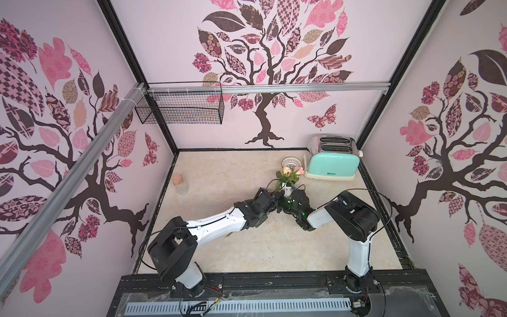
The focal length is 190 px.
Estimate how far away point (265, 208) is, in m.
0.675
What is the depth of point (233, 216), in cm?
56.5
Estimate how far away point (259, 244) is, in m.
0.856
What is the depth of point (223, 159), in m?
1.200
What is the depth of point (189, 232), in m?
0.459
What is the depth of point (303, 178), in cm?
108.9
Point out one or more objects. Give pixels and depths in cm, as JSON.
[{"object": "glass jar with cork", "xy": [182, 187], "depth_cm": 99.1}, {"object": "mint green toaster", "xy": [331, 161], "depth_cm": 99.8}]
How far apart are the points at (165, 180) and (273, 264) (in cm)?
77.7
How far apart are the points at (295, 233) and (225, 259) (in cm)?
33.3
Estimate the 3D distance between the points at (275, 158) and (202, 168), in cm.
45.1
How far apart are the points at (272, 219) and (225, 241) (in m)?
0.244
